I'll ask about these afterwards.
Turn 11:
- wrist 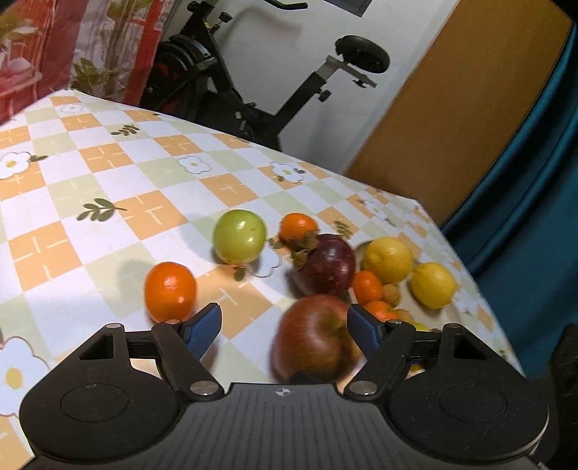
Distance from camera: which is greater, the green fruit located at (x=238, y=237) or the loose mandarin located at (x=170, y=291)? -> the green fruit
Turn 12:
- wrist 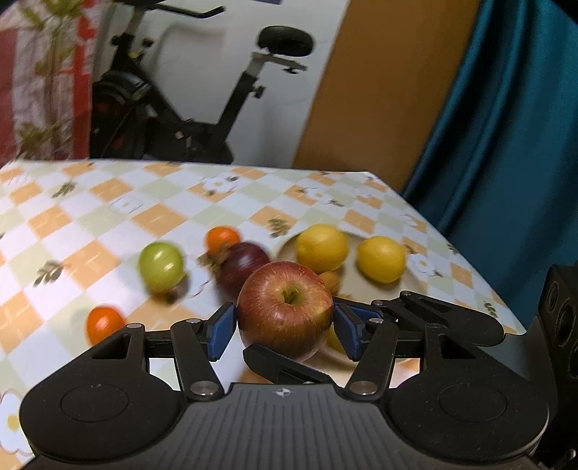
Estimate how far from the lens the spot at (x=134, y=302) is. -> 221 millimeters
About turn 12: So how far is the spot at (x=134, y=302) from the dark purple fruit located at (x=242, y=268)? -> 109 millimeters
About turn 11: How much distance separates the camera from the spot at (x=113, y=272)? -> 173 millimeters
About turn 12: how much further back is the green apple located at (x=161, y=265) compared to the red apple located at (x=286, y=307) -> 82 millimeters
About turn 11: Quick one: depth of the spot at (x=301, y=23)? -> 929 millimeters
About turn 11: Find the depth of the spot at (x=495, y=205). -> 578 millimeters
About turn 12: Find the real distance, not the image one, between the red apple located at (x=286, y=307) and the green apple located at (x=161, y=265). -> 136 millimeters
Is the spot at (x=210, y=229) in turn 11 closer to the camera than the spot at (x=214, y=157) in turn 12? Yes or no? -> yes
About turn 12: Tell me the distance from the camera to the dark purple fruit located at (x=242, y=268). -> 227 millimeters
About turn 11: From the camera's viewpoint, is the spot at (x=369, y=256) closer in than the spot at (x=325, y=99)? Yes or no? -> yes
